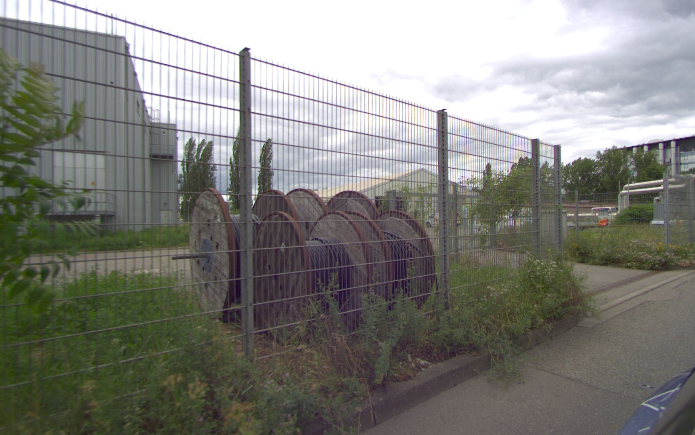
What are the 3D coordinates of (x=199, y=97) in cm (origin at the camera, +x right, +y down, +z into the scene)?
(-101, -79, 261)

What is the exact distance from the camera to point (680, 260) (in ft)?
34.8

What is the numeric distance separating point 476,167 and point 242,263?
326cm

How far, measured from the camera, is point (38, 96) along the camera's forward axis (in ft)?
6.34

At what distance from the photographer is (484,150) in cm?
498

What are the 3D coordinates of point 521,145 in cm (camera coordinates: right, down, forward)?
(261, -104, 572)

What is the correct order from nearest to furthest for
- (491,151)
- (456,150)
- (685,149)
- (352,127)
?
(352,127)
(456,150)
(491,151)
(685,149)

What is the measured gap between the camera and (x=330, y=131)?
3.29m

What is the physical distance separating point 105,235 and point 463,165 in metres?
20.4

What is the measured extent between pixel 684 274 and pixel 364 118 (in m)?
10.1

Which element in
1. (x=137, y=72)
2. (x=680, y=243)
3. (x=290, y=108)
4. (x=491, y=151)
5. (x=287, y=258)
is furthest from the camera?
(x=680, y=243)

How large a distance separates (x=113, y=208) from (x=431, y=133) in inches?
958

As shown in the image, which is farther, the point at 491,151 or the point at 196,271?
the point at 196,271

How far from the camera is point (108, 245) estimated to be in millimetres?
19114

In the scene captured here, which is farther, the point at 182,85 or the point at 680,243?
the point at 680,243

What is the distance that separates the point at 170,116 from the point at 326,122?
1.18m

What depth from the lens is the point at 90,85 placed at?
219 cm

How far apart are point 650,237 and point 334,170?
12.9m

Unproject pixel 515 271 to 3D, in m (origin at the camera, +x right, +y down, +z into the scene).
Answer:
(2.97, 0.92, 6.75)

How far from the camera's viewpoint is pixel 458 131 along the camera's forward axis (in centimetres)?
467

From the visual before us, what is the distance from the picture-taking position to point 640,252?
1079 centimetres

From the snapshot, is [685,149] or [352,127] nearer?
[352,127]

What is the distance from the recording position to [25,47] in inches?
78.2
